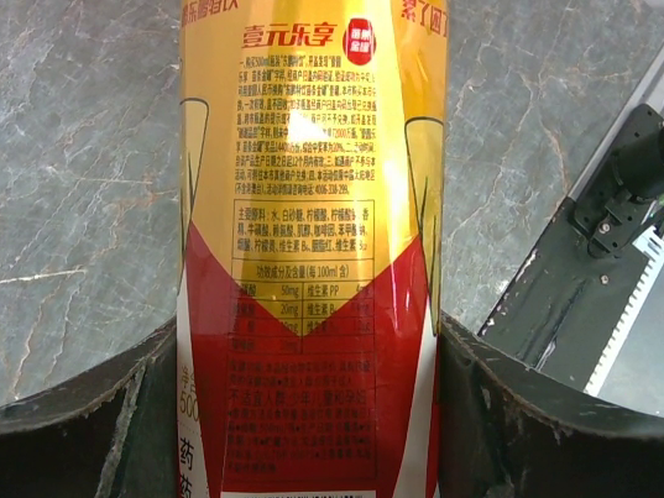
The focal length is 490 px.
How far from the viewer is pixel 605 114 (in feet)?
1.857

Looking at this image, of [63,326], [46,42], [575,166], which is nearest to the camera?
[63,326]

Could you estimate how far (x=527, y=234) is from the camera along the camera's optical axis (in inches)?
19.37

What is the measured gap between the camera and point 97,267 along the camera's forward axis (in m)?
0.375

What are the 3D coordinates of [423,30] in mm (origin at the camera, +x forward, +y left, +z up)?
(103, -19, 46)

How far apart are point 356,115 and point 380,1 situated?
23 millimetres

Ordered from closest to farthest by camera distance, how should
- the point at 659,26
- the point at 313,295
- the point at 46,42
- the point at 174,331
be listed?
the point at 313,295
the point at 174,331
the point at 46,42
the point at 659,26

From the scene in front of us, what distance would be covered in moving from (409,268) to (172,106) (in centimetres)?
38.4

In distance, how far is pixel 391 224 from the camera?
0.326 feet

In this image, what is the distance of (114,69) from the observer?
1.383 feet

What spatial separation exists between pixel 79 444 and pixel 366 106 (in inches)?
2.97

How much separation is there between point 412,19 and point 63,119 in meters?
0.388

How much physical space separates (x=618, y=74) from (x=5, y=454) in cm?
70.1

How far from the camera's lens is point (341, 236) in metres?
0.097

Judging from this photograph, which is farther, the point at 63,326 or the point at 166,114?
the point at 166,114

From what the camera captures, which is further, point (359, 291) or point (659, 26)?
point (659, 26)

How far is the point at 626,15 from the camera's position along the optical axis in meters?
0.622

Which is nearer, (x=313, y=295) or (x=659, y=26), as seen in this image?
(x=313, y=295)

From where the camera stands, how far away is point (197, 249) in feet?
0.335

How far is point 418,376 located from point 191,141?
0.232 ft

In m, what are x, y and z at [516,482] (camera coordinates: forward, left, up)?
(0.080, -0.031, -0.039)

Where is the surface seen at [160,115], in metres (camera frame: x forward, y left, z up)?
(0.421, 0.151, 0.117)

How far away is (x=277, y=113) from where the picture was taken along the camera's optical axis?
0.094 metres
